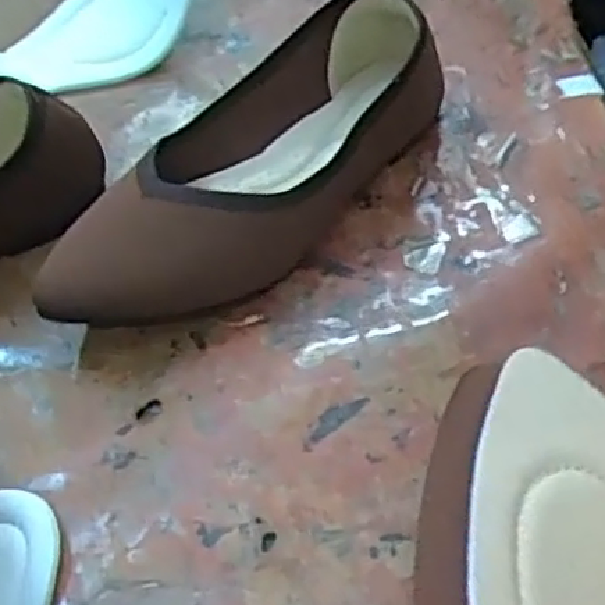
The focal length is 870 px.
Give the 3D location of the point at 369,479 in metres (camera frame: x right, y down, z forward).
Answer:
(0.026, 0.070, 0.349)

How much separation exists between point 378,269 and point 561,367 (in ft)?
0.454

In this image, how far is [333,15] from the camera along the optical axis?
45.1 centimetres

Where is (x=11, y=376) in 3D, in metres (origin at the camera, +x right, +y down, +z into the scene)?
(-0.131, 0.033, 0.391)

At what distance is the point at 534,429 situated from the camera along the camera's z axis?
0.282m

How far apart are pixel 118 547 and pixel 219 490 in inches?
1.71

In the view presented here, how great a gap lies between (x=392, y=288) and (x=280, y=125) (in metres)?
0.117

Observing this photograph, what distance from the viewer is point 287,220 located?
1.327ft

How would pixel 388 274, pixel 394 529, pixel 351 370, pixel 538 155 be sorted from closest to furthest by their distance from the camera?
pixel 394 529 < pixel 351 370 < pixel 388 274 < pixel 538 155

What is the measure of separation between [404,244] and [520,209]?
62mm

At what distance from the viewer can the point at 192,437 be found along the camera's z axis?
0.362m

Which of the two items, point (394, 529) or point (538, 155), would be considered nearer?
point (394, 529)

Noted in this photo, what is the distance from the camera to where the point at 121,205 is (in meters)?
0.383

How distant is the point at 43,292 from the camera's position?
374 mm

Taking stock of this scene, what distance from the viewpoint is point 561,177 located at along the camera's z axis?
0.449 m

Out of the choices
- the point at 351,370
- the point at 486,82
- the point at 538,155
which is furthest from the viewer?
the point at 486,82

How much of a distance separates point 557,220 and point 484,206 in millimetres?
36

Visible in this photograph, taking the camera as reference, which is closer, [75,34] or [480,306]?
[480,306]

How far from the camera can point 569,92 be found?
0.497m

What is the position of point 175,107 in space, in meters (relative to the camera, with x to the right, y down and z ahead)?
(-0.076, -0.117, 0.517)

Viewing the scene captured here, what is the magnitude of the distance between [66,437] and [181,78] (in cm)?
25.7

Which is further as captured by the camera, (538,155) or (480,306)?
(538,155)

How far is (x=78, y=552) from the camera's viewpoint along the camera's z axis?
334 millimetres
